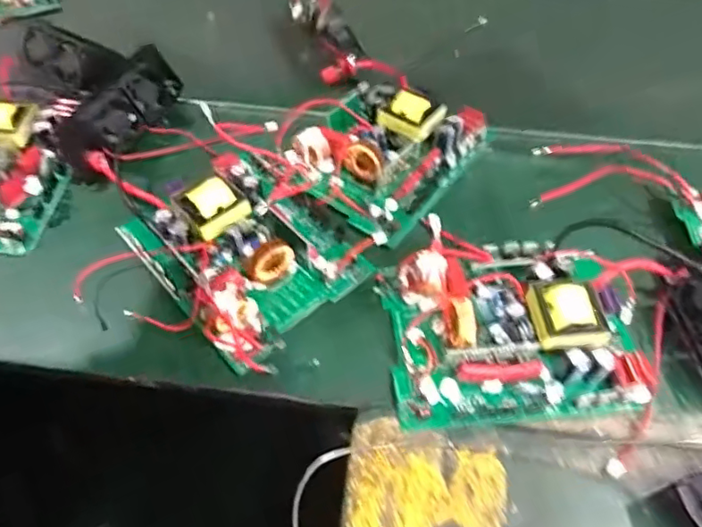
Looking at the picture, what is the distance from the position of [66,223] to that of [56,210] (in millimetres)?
16

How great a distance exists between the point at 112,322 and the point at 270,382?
127 millimetres

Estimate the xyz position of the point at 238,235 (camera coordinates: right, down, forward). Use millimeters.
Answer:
(-85, -21, 423)

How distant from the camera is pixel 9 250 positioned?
0.45 metres

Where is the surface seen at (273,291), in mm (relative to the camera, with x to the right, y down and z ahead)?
(-57, 21, 415)

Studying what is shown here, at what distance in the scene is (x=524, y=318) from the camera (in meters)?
0.38

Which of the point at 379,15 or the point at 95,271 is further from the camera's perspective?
the point at 379,15

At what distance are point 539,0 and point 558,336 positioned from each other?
571 millimetres

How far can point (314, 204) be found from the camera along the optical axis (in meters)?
0.46

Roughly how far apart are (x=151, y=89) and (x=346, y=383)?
12.52 inches

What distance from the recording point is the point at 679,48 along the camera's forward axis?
2.454 feet

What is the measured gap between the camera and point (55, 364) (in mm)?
396

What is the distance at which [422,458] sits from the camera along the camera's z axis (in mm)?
348

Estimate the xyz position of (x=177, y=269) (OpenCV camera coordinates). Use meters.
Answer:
(-0.129, 0.004, 0.418)

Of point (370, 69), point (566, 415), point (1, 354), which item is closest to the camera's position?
point (566, 415)

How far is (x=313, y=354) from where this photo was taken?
39.3cm

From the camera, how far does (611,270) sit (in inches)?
15.76

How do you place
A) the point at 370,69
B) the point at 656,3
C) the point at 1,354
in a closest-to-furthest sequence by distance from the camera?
1. the point at 1,354
2. the point at 370,69
3. the point at 656,3

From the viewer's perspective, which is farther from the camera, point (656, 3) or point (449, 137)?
point (656, 3)

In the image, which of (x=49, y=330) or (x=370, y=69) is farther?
(x=370, y=69)

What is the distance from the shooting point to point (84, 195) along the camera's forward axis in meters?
0.47

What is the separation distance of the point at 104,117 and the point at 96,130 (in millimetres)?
14

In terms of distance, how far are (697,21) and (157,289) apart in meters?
0.76
